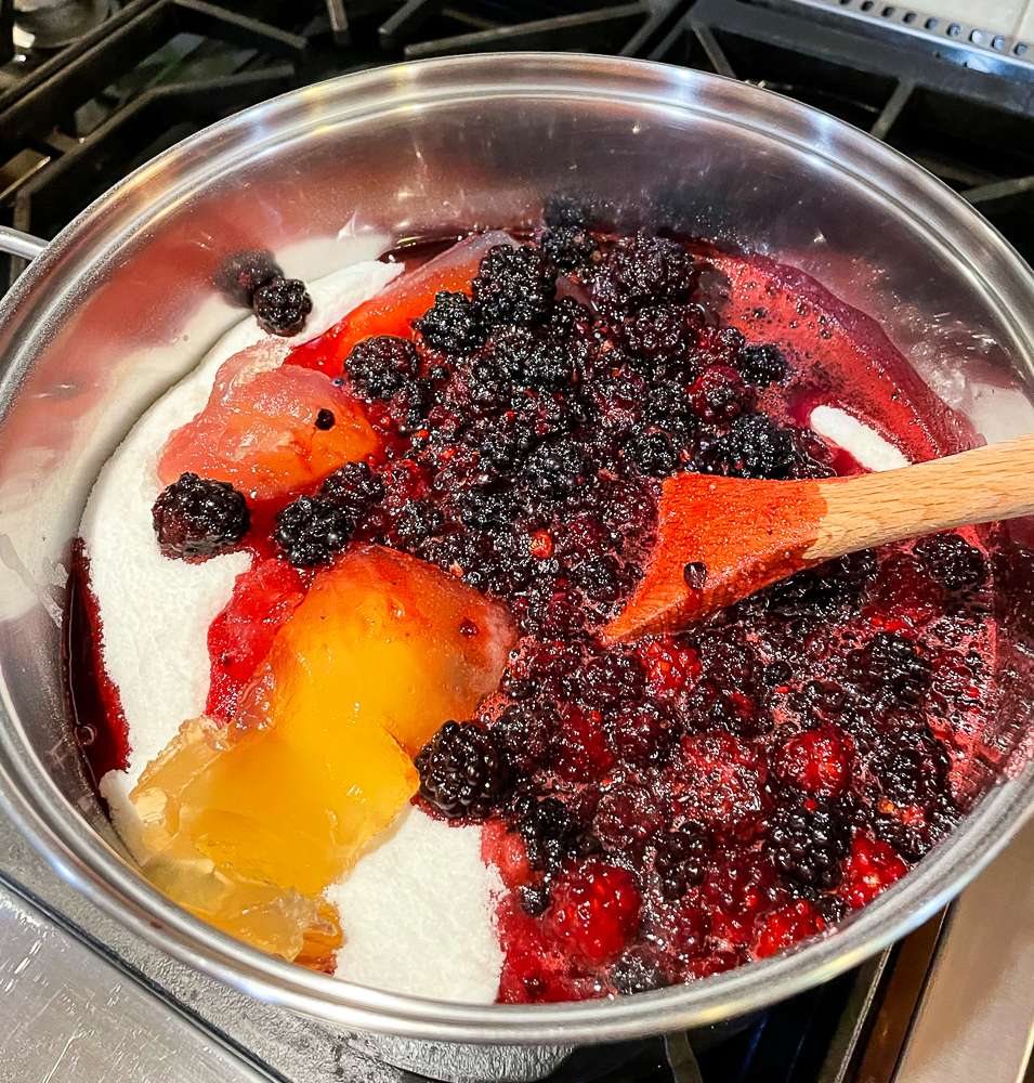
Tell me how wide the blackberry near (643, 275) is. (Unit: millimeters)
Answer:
approximately 21 millimeters
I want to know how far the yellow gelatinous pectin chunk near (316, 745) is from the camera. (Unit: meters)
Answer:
approximately 0.303 meters
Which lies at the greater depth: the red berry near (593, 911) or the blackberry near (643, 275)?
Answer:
the blackberry
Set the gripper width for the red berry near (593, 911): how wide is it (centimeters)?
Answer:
approximately 2.2 centimeters
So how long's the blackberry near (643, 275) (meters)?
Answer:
approximately 0.032 meters
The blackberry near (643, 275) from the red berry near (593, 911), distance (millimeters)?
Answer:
approximately 187 millimeters
